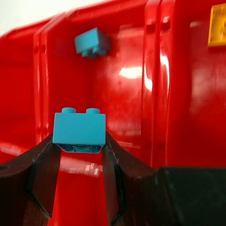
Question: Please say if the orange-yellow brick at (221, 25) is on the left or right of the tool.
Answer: For the orange-yellow brick at (221, 25), it's right.

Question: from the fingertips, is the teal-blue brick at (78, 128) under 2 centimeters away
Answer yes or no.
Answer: no

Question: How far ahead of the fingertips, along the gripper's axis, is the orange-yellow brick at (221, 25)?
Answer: 2.9 inches from the fingertips.

